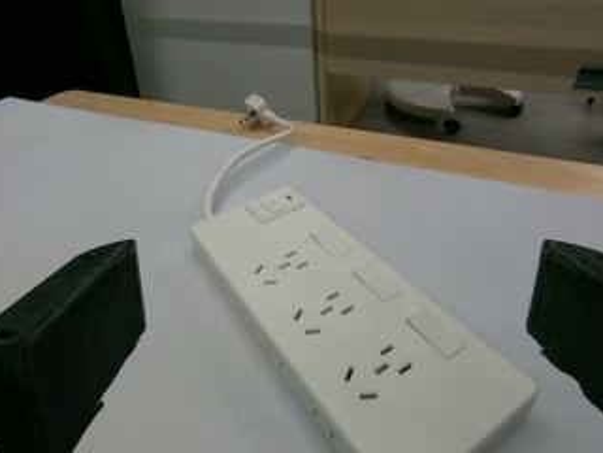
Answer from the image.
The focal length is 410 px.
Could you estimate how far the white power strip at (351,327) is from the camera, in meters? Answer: 0.212 meters
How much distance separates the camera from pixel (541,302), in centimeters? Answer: 8.7 centimeters
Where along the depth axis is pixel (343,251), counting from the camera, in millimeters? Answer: 257 millimeters
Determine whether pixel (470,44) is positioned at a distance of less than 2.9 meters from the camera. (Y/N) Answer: Y
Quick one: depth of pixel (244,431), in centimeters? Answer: 19.8 centimeters
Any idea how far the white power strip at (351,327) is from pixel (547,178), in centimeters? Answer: 29.0 centimeters
